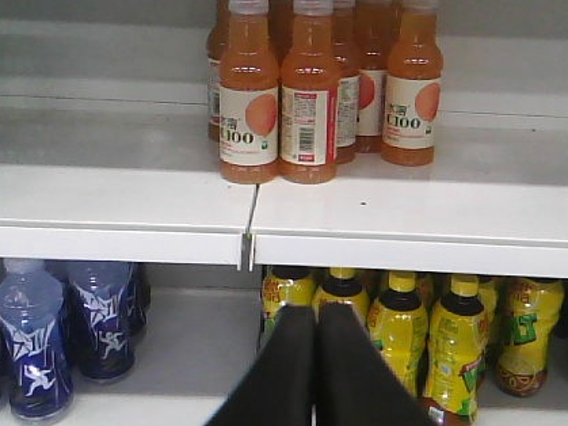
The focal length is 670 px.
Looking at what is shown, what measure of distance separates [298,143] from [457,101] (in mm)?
309

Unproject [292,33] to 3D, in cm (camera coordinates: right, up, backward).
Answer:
(0.8, 18.9, -69.9)

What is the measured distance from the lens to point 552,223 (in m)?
0.659

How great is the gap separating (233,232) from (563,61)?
53.5 cm

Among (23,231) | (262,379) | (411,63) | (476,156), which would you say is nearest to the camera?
(262,379)

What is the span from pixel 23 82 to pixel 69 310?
0.326 m

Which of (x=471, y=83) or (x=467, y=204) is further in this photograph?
(x=471, y=83)

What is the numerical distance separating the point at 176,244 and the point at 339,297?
0.221 m

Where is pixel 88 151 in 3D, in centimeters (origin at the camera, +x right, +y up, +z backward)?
(-23.0, 7.3, -80.1)

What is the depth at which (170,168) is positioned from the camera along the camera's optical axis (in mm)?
759

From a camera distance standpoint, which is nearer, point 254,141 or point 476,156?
point 254,141

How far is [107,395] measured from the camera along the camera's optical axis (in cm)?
86.5

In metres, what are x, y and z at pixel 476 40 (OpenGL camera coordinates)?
(0.255, 0.230, -0.876)

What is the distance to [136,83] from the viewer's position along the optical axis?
0.922 meters

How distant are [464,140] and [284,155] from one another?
277 millimetres

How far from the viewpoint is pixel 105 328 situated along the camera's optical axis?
855mm

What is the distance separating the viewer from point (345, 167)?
0.775m

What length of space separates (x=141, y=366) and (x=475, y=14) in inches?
25.25

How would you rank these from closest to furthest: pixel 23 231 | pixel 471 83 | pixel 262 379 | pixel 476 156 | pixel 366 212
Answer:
pixel 262 379, pixel 23 231, pixel 366 212, pixel 476 156, pixel 471 83

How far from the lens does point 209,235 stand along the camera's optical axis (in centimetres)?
63.2

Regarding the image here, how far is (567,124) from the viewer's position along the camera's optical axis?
91.5 cm

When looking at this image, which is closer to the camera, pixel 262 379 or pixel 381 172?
pixel 262 379

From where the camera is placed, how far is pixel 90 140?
2.732ft
